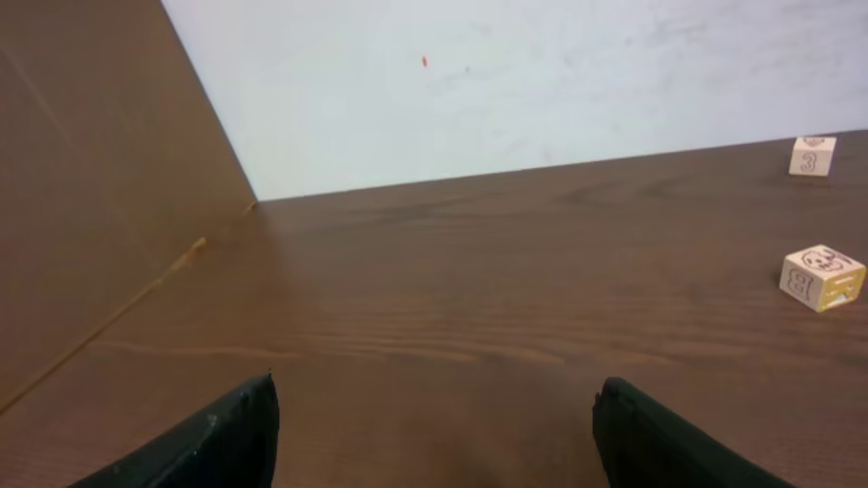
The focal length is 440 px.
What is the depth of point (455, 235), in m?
0.50
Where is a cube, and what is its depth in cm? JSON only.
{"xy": [823, 275], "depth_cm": 28.0}
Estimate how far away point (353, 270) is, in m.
0.48
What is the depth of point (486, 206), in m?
0.54
